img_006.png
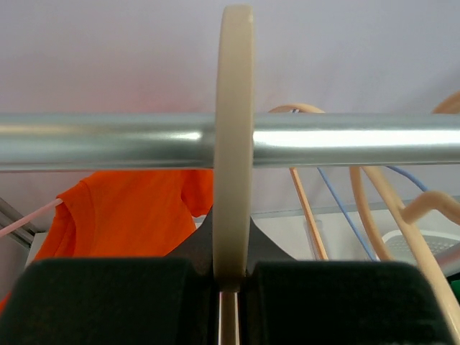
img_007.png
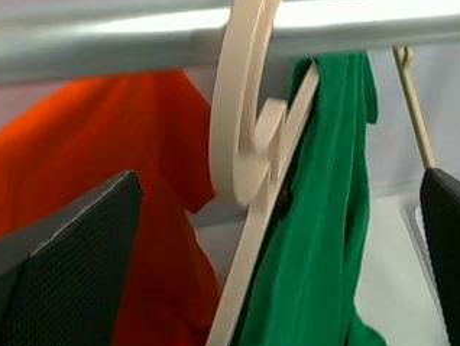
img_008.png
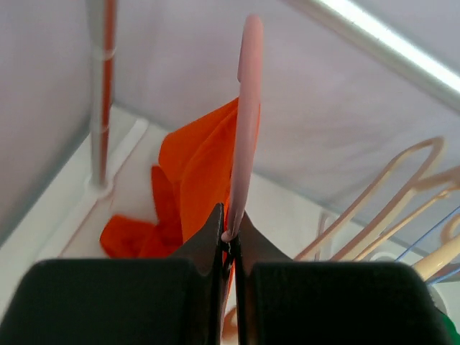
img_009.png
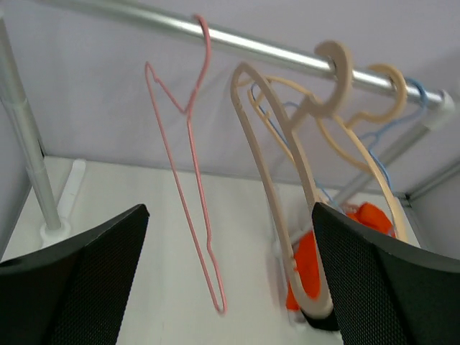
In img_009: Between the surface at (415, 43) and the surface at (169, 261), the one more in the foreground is the surface at (415, 43).
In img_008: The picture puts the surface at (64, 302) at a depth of 3.1 cm.
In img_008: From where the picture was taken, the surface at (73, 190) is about 56.1 cm away.
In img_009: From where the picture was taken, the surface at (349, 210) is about 76.6 cm away.
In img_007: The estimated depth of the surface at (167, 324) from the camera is 54.6 cm.
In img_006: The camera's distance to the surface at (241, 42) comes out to 6.5 cm.
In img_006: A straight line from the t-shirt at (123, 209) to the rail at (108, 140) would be 21.7 cm long.
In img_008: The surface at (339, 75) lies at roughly 44.3 cm from the camera.
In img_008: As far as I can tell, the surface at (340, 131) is 53.9 cm from the camera.
